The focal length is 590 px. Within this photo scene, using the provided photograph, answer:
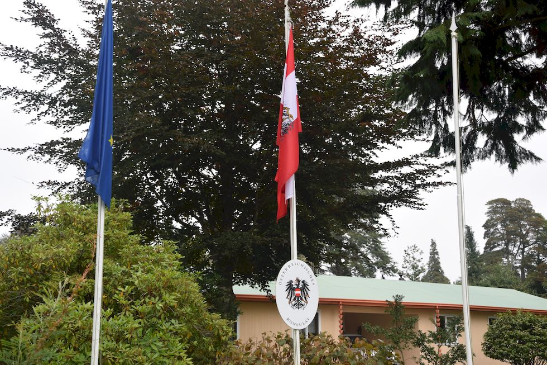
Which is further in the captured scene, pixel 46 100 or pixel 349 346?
pixel 46 100

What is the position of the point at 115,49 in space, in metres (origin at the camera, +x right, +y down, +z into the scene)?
(-5.06, -4.26, 18.86)

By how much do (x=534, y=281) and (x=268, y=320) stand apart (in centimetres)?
3680

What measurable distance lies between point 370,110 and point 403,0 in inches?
203

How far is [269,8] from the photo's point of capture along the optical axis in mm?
18594

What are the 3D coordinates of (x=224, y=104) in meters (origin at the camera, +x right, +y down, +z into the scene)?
(-1.60, -2.54, 19.28)

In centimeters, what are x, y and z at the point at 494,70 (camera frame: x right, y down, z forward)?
(529, -268, 1407)

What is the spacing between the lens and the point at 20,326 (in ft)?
24.3

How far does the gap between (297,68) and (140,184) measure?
630 centimetres

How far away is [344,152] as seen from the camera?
19.1 m

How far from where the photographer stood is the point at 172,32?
1856 cm

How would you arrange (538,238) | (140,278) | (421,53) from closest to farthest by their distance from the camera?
1. (140,278)
2. (421,53)
3. (538,238)

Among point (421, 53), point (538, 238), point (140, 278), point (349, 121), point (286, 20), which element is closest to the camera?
point (140, 278)

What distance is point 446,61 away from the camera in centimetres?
1417

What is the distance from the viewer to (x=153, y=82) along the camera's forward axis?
58.5 feet

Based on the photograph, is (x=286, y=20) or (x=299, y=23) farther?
(x=299, y=23)

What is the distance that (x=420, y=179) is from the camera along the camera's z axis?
20.3 metres

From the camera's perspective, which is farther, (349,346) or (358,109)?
(358,109)

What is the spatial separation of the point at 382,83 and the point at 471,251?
46503 mm

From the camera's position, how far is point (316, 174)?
19.0m

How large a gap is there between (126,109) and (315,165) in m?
6.11

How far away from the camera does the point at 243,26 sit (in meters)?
18.3

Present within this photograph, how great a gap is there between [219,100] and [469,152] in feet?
26.5
